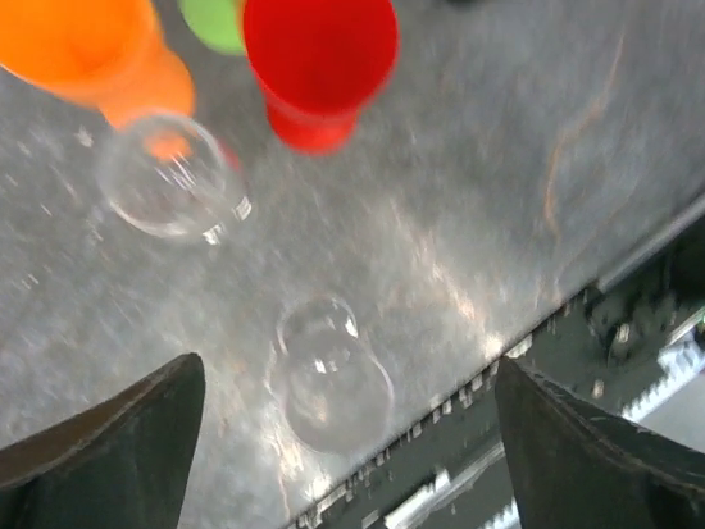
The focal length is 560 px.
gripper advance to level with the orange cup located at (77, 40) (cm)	23
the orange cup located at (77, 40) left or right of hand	left
